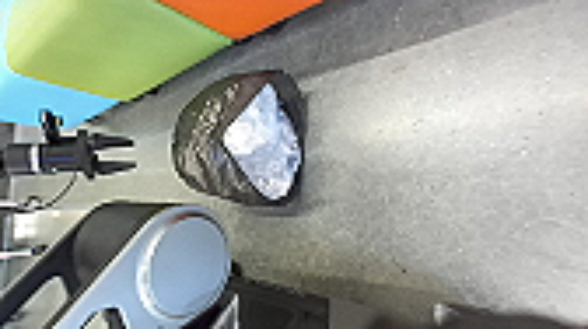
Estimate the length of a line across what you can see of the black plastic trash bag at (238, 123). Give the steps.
True size ≈ 27.7 cm
Opposite edges: (238, 75), (238, 201)
Size in the image = 201 - 75 = 126 px
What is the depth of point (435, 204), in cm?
57.9
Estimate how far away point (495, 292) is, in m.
0.51
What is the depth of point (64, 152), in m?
0.60
